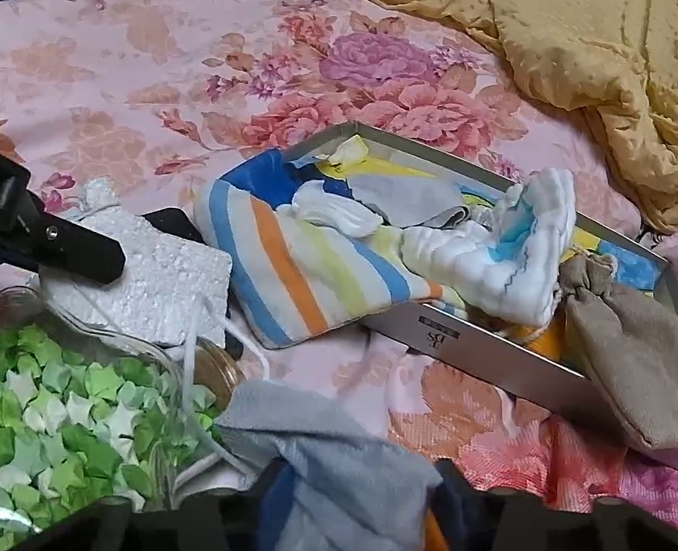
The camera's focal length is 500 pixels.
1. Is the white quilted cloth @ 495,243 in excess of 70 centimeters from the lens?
nope
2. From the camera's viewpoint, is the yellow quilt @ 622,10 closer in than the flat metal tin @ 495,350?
nope
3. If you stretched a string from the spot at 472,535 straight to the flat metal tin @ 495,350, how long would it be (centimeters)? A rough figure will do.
Close to 18 centimeters.
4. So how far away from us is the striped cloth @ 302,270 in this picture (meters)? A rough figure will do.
The camera is 0.25 meters from the striped cloth @ 302,270.
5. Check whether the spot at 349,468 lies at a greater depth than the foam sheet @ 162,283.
nope
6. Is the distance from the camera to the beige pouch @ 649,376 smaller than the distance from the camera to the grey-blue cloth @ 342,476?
nope
